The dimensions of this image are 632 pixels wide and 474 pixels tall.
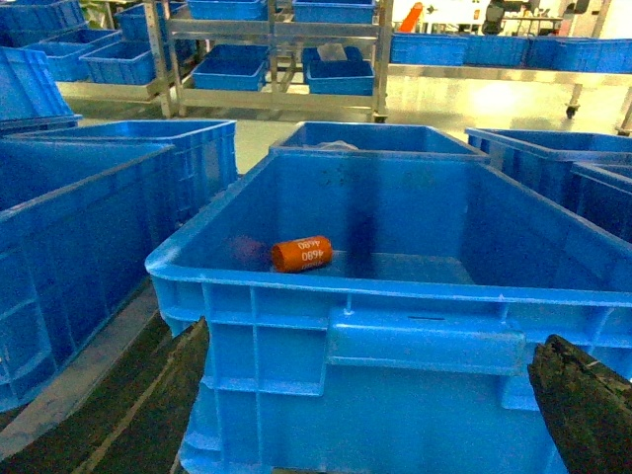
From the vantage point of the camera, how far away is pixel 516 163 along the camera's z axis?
2.471ft

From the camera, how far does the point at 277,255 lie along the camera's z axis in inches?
22.26

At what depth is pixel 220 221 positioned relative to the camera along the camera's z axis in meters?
0.333

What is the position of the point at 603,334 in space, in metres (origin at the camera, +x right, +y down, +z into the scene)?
(0.154, 0.048, 0.216)

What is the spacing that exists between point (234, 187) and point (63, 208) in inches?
6.21

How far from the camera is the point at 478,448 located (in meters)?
0.249

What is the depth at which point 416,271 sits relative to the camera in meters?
0.610

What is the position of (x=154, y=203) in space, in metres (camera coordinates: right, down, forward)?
(-0.245, -0.062, 0.578)

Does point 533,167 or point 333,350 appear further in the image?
point 533,167

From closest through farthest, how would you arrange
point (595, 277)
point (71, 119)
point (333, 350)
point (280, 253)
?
point (333, 350), point (595, 277), point (280, 253), point (71, 119)

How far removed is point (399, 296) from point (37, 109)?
1.088 meters

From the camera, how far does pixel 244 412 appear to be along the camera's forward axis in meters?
0.254

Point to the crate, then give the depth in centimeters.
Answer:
(395, 297), 20.7 centimeters

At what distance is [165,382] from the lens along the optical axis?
0.266 ft

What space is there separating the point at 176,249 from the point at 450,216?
0.474 metres

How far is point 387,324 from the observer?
0.680 ft

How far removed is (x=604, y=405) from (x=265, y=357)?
7.30 inches

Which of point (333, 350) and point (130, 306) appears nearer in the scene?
point (333, 350)
